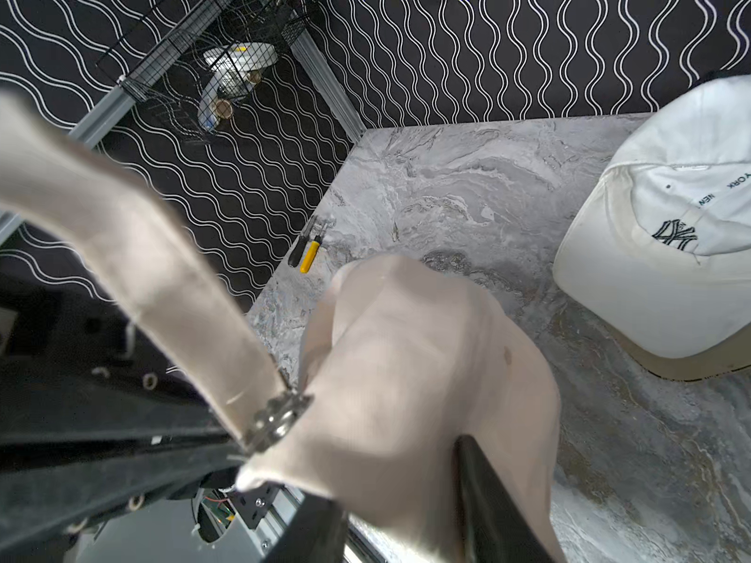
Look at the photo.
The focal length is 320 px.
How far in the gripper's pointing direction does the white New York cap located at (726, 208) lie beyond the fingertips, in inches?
Around 9.3 in

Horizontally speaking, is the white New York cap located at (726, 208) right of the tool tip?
Yes

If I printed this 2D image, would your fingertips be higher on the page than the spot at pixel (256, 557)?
Yes

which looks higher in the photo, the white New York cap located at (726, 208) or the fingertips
The white New York cap located at (726, 208)

